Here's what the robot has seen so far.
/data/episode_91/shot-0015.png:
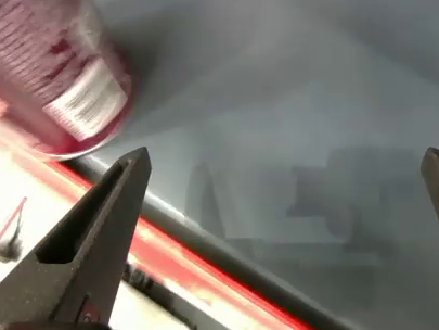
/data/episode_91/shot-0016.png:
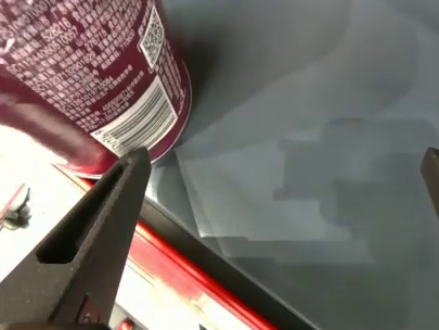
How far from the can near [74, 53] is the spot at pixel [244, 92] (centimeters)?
8.3 centimeters.
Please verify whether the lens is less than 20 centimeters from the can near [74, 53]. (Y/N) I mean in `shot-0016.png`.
Y.
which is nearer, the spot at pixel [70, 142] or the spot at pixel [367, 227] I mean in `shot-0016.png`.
The spot at pixel [70, 142].
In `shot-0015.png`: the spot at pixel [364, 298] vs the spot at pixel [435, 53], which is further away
The spot at pixel [435, 53].
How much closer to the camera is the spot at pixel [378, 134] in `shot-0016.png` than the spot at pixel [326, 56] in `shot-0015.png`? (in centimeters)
4.7 centimeters.
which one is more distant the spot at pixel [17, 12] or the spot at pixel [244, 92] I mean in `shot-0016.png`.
The spot at pixel [244, 92].
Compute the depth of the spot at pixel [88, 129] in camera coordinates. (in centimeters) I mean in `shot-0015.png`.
16.5 centimeters.
